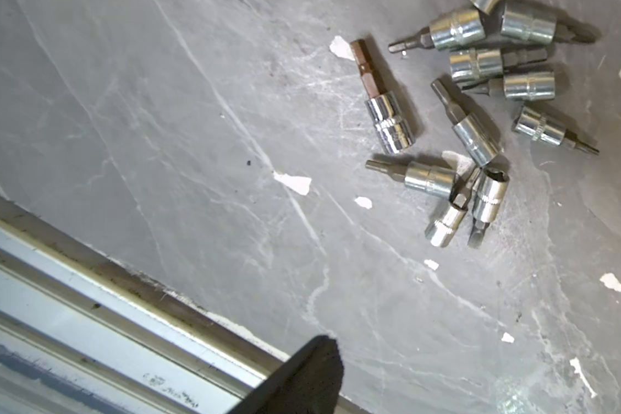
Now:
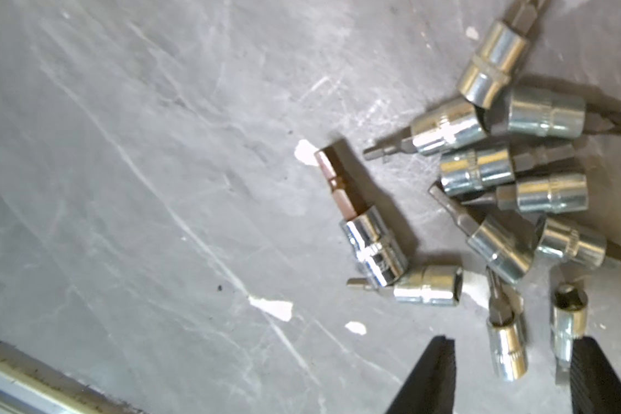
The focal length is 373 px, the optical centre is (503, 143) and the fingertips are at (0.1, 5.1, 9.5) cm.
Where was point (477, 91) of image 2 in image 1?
out of view
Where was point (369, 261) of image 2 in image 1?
[385, 131]
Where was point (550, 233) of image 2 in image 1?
[526, 116]
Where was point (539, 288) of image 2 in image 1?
[513, 170]
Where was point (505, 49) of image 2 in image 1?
out of view
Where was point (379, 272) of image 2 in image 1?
[392, 141]
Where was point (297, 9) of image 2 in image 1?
out of view
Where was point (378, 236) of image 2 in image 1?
[393, 113]
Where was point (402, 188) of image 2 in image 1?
[414, 81]
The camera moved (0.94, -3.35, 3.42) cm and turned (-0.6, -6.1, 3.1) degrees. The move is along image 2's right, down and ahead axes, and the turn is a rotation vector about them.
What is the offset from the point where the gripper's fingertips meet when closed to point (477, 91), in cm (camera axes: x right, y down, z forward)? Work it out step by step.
In image 1: out of view, so can't triangulate
Estimated depth ≈ 8.8 cm
Right of the camera = (x - centre x) × depth / focal length = (477 - 503) × 8.8 / 373 = -0.6 cm
Down from the camera = (y - centre y) × depth / focal length = (91 - 143) × 8.8 / 373 = -1.2 cm
Offset = (right, down, depth) - fingertips = (-0.6, -1.2, 8.8) - (0.1, 5.1, 9.5) = (-0.7, -6.3, -0.7) cm
Between the fingers? no
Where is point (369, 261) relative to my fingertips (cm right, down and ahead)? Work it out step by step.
In image 1: (385, 131)
Lens distortion: small
Corrected for the turn = (385, 131) rotated by (0.6, 6.1, -3.1) degrees = (427, 133)
Disparity in y = 133 - 261 = -128 px
Pixels from centre = 133 - 143 = -10 px
Depth = (focal length × move down - pixels from centre × move ahead) / disparity = (373 × (-3.35) - (-10) × 3.42) / (-128) = (-1249.55 - (-34.2)) / (-128) = -1215.35 / (-128) = 9.5 cm
Right of the camera ≈ -3.5 cm
Down from the camera ≈ 2.8 cm
Offset = (right, down, depth) - fingertips = (-3.5, 2.8, 9.5) - (0.1, 5.1, 9.5) = (-3.6, -2.3, 0.0) cm
Between the fingers? no
